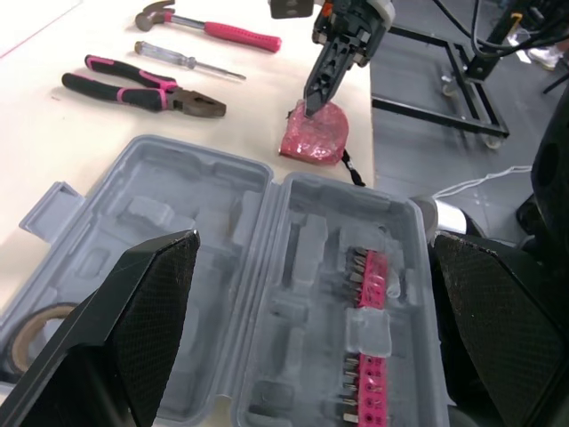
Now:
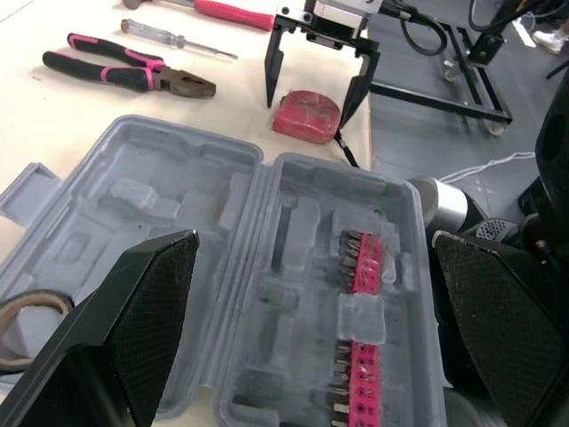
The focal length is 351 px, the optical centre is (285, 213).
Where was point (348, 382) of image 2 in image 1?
[357, 392]
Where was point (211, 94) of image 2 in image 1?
[221, 114]
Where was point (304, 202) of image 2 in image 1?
[312, 219]
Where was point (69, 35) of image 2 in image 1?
[87, 56]
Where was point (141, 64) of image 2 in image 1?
[155, 85]
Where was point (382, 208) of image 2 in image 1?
[386, 225]
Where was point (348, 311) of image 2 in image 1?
[356, 325]
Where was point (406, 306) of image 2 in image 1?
[410, 320]
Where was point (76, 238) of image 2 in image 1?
[97, 254]
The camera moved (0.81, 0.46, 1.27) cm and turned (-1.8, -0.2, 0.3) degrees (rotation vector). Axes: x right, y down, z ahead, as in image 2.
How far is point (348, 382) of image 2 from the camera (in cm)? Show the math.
Match in image 1: (357, 392)
Lens distortion: small
Without the rotation = (357, 392) rotated by (1.8, 0.2, -0.3) degrees = (358, 378)
Shift in x = 358 - 348 = 10 px
Pixels from centre = 358 - 285 = 73 px
Depth = (focal length × move right - pixels from centre × move ahead) / shift = (351 × 0.81 - 73 × 1.27) / 10 = (284.31 - 92.71) / 10 = 191.6 / 10 = 19.2 cm
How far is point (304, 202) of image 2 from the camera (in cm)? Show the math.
Match in image 1: (312, 219)
Lens distortion: small
Without the rotation = (312, 219) rotated by (1.8, 0.2, -0.3) degrees = (313, 208)
Shift in x = 313 - 304 = 9 px, too small to triangulate
Depth ≈ 26.2 cm
